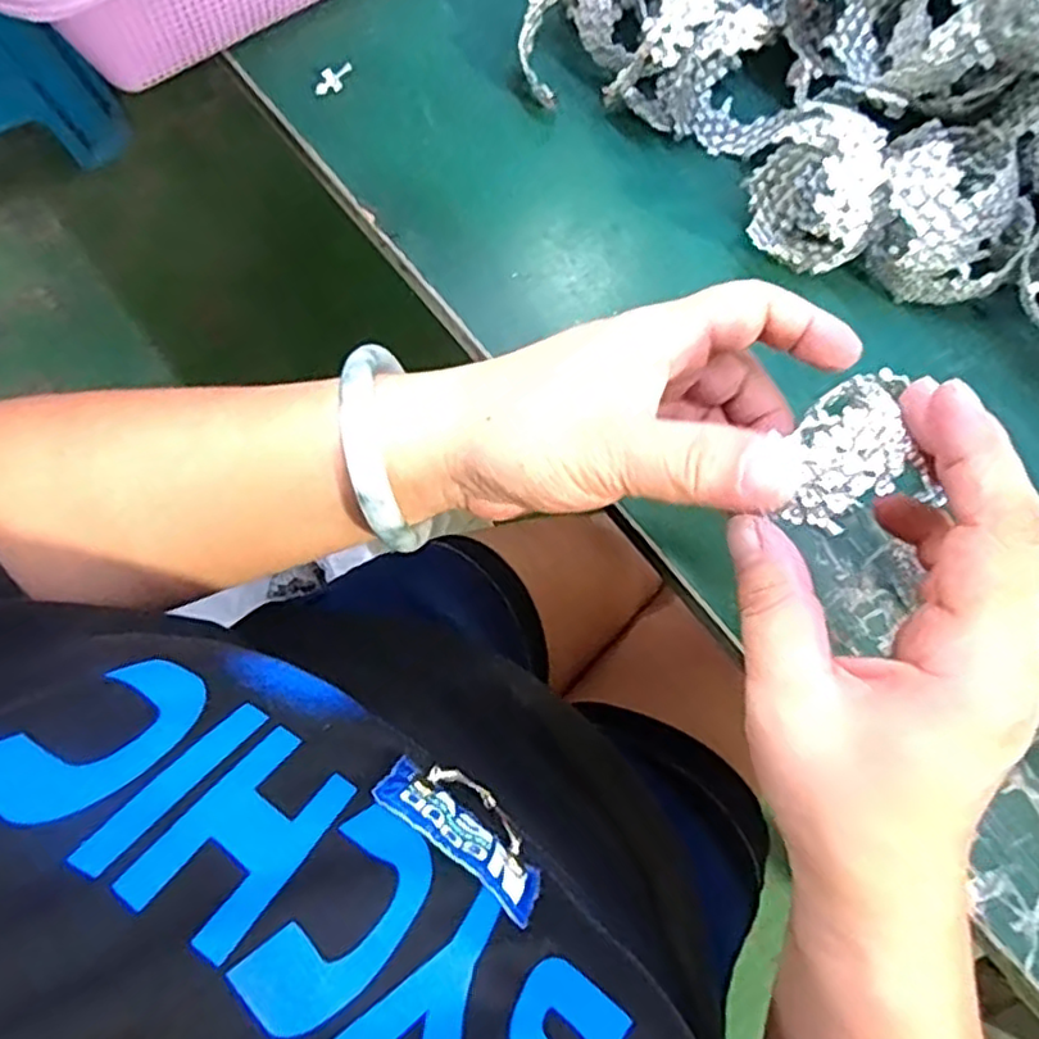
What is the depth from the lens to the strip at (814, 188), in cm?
34.3
